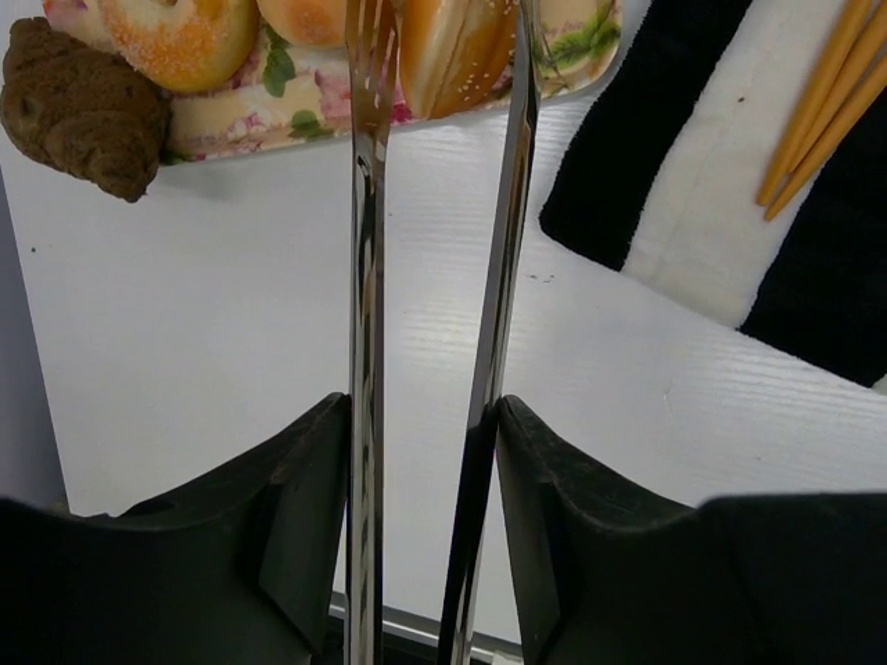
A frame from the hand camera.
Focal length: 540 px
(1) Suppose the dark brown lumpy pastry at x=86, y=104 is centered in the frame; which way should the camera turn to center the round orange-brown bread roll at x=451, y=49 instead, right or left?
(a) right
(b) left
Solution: a
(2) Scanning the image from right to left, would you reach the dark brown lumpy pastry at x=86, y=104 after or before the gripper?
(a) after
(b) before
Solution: a
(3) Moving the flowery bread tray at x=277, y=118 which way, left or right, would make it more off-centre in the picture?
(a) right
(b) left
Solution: b
